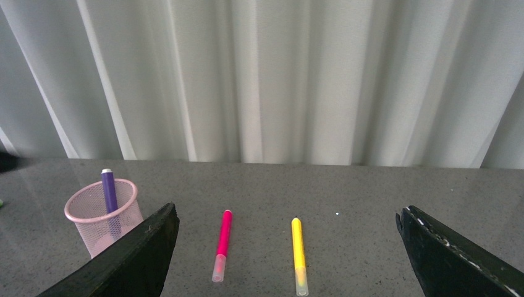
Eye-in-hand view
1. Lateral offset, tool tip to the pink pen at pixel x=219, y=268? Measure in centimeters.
6.7 cm to the left
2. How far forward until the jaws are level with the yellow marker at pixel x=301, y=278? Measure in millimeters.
164 mm
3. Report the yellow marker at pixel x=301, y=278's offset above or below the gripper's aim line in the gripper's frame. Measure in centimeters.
26.2 cm down
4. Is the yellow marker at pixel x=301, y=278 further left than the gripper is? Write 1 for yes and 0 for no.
0
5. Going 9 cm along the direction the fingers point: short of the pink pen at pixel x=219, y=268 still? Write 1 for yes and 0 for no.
1
